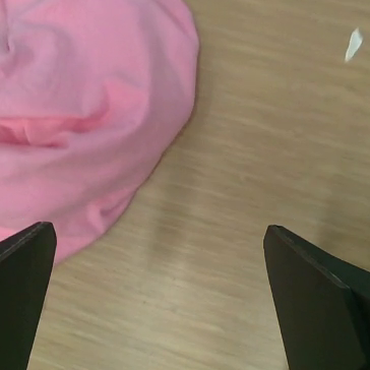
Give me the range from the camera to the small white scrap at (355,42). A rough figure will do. About 35 centimeters from the camera.
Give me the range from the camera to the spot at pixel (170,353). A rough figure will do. About 34 centimeters from the camera.
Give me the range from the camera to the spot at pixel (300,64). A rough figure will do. About 35 centimeters from the camera.
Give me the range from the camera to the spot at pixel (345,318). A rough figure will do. About 9 centimeters from the camera.
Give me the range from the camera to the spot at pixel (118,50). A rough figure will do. About 31 centimeters from the camera.
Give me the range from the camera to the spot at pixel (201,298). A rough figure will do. About 34 centimeters from the camera.
